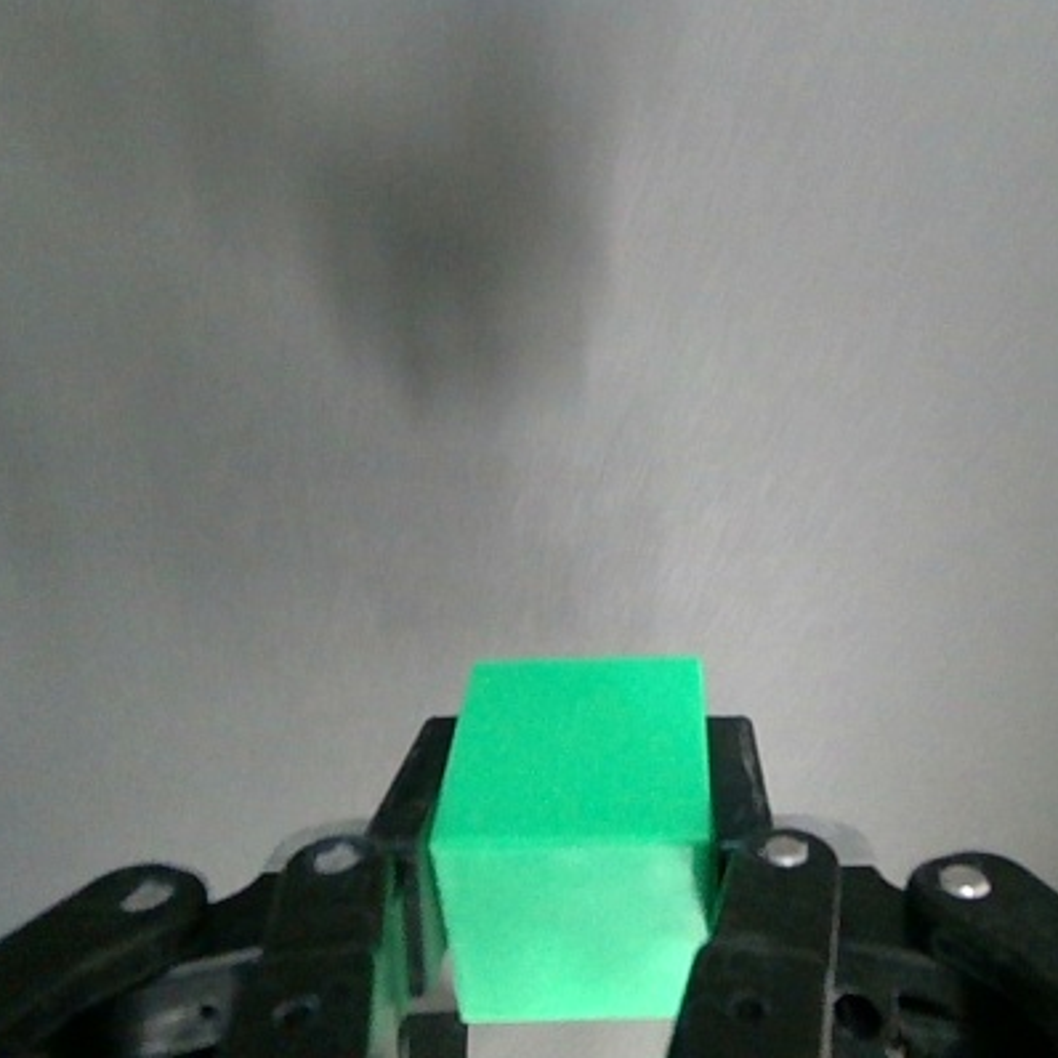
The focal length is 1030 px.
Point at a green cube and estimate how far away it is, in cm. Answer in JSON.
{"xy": [575, 841], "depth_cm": 12.5}
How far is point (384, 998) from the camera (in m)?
0.10
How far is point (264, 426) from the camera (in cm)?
21.0
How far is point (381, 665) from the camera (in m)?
0.24
